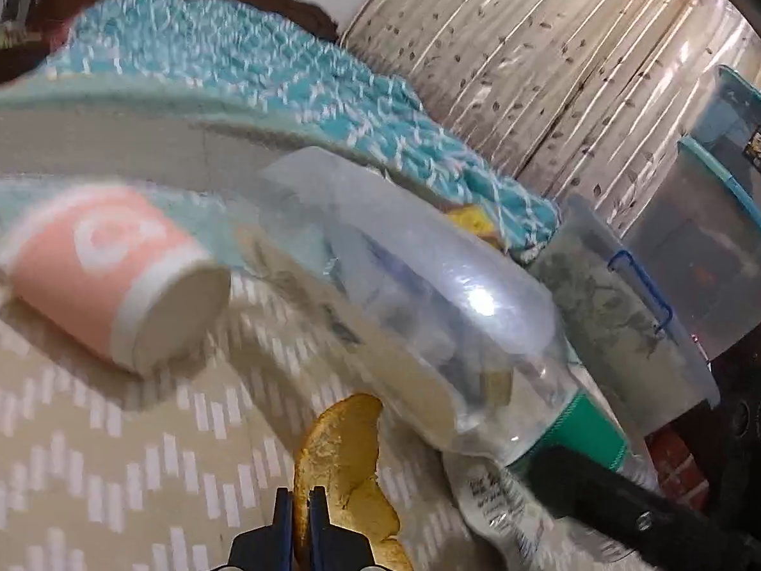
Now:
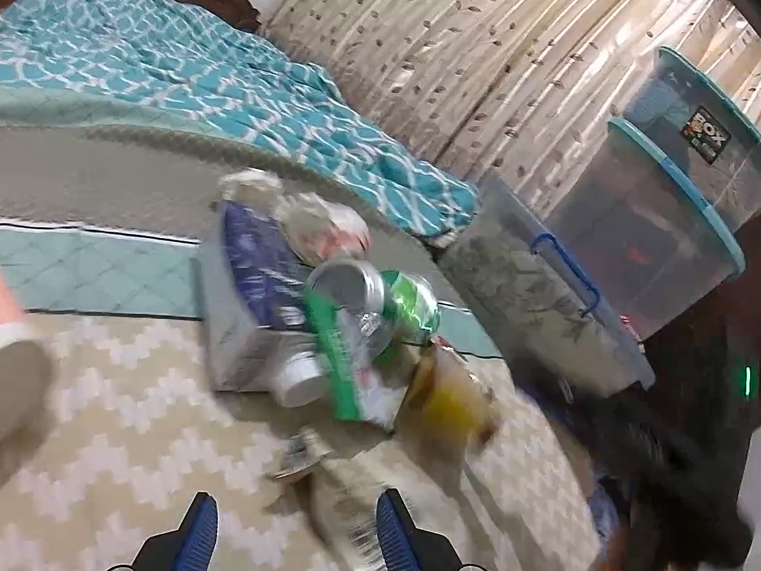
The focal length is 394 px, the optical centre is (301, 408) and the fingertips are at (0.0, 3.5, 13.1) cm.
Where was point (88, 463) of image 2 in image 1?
[247, 390]
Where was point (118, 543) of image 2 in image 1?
[271, 466]
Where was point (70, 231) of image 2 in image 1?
[207, 201]
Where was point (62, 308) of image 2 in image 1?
[219, 259]
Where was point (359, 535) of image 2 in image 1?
[476, 485]
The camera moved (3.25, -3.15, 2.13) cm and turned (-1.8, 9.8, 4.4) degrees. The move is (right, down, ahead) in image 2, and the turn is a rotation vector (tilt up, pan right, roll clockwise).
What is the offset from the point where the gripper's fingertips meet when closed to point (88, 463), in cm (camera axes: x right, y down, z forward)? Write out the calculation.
Same point in image 1: (247, 390)
Lens distortion: too large to triangulate
Depth ≈ 14.0 cm
Right of the camera ≈ -8.5 cm
Down from the camera ≈ 2.2 cm
From the fingertips = (right, down, depth) - fingertips = (-8.5, 2.2, 14.0) - (0.0, 3.5, 13.1) = (-8.5, -1.3, 0.9) cm
Would closing now pinch that exact spot? no
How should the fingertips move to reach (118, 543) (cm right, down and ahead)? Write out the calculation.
Same point in image 1: (271, 466)
Lens distortion: too large to triangulate
Depth ≈ 13.0 cm
Right of the camera ≈ -6.9 cm
Down from the camera ≈ 5.1 cm
From the fingertips = (right, down, depth) - fingertips = (-6.9, 5.1, 13.0) - (0.0, 3.5, 13.1) = (-6.9, 1.6, -0.1) cm
Would closing now pinch that exact spot? no
